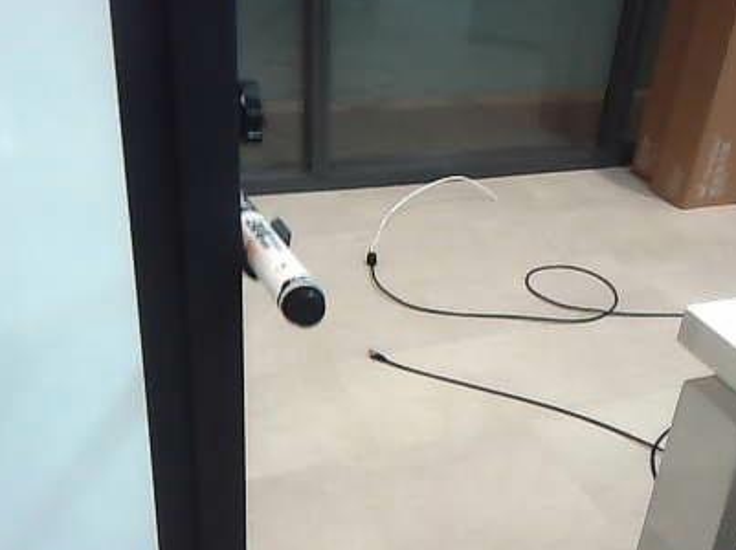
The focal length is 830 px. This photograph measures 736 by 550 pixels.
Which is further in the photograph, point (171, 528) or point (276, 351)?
point (276, 351)

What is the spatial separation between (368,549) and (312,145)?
4.856 ft

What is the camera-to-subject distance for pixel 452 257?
7.289ft

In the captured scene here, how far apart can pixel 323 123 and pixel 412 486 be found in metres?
1.364

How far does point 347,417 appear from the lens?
5.183 feet

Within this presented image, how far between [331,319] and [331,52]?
883mm

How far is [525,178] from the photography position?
2786mm

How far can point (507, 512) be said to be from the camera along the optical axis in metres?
1.351

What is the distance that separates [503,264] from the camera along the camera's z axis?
2.200 metres

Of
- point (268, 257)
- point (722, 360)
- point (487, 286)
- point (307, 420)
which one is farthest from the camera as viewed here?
point (487, 286)

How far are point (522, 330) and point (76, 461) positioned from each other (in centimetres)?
162.7

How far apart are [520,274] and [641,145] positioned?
0.854 metres

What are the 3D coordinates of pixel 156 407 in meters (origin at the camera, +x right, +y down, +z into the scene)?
(-0.084, 0.054, 0.341)

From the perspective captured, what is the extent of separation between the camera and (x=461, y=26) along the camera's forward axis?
2484 millimetres

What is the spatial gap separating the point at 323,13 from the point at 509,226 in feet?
2.561

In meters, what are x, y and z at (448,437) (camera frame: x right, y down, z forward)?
(0.150, 0.302, 1.529)

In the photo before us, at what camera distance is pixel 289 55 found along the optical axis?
238.5cm

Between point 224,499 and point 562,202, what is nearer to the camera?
point 224,499

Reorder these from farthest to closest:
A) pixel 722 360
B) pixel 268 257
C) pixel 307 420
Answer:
pixel 307 420, pixel 722 360, pixel 268 257

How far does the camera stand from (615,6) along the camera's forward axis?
102.13 inches

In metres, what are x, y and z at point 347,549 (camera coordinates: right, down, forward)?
(-0.032, 0.424, 1.272)

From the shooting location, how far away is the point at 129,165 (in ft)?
0.964

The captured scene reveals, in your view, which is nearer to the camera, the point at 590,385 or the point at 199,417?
the point at 199,417
